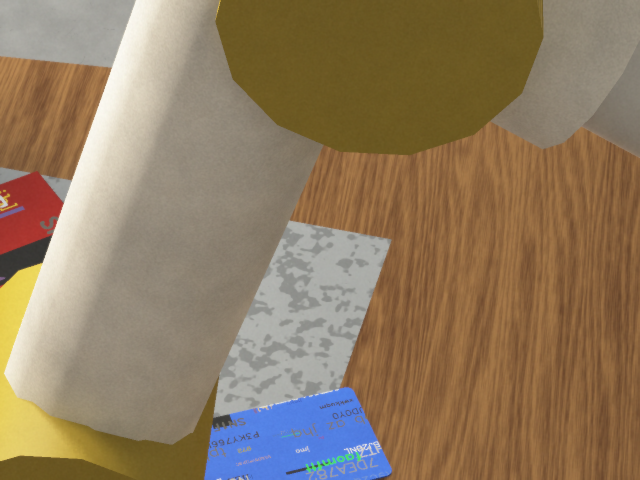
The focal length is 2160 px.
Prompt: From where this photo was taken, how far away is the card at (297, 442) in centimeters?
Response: 91.9

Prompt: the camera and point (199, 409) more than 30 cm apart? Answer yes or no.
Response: Yes

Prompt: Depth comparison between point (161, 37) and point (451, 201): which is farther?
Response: point (451, 201)

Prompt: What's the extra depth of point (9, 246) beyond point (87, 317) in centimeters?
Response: 30.8

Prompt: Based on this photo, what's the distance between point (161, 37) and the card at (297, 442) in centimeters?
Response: 35.5

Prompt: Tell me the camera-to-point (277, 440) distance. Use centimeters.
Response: 91.9

